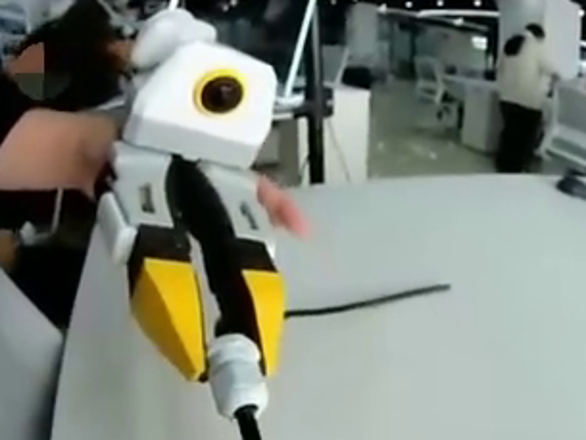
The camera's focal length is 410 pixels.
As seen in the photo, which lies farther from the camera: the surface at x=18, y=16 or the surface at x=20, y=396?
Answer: the surface at x=18, y=16
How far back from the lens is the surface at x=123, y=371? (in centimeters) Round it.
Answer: 30 centimeters
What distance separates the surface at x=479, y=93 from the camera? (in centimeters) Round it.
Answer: 359 centimeters
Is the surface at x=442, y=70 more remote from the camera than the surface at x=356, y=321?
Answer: yes
